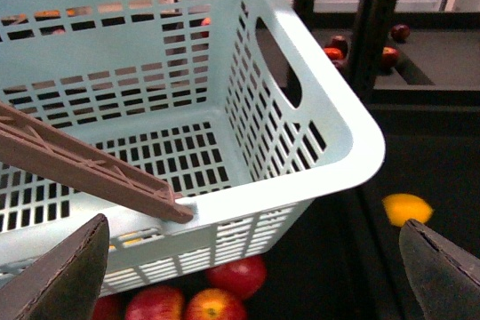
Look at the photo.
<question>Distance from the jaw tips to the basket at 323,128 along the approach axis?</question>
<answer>14.0 centimetres</answer>
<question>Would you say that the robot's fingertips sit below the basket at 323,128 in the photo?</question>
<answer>yes</answer>
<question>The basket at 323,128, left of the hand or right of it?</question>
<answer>right</answer>
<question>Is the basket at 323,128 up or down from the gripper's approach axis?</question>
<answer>down</answer>
